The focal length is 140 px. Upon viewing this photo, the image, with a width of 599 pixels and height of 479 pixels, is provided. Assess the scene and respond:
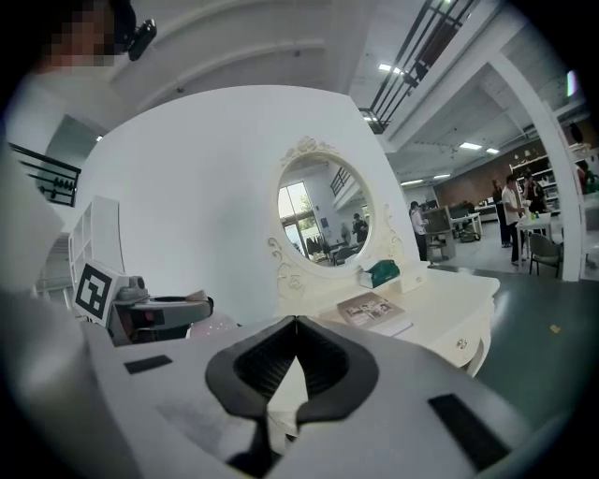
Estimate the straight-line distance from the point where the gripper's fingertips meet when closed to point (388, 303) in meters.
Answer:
0.49

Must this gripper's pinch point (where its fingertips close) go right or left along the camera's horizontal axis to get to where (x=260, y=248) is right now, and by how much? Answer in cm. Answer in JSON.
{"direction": "left", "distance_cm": 17.5}

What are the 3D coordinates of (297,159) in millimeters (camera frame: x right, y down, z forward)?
(-13, -406, 622)

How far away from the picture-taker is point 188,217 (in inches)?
24.75

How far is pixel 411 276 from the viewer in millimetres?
508

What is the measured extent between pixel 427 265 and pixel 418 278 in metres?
0.08

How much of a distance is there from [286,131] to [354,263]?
77.4 centimetres

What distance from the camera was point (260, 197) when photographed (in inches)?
25.32

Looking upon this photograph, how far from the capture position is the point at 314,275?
61.8cm

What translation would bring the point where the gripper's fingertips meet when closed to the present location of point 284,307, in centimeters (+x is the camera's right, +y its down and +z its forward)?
(-6.4, 23.4, 49.5)

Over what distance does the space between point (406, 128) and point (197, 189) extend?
9.980 feet

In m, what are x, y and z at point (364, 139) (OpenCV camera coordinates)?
(0.372, -0.598, 0.665)

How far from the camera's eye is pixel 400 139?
189.7 centimetres

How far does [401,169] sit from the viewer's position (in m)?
3.13

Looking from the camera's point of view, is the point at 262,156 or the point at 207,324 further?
the point at 262,156

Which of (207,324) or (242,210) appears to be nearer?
(207,324)

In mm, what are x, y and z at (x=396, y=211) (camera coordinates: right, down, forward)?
(499, -164, 641)

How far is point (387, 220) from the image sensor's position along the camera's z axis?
2.039ft

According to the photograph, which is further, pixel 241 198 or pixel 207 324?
pixel 241 198

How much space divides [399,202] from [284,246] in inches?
25.37

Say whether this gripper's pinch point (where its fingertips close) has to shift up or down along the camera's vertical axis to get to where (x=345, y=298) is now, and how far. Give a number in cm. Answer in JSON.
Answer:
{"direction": "down", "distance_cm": 16.2}

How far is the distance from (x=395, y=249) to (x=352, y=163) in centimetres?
47.7

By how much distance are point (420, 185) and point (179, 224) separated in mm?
5677

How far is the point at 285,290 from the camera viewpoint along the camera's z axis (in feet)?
2.02

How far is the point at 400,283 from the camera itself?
1.699 ft
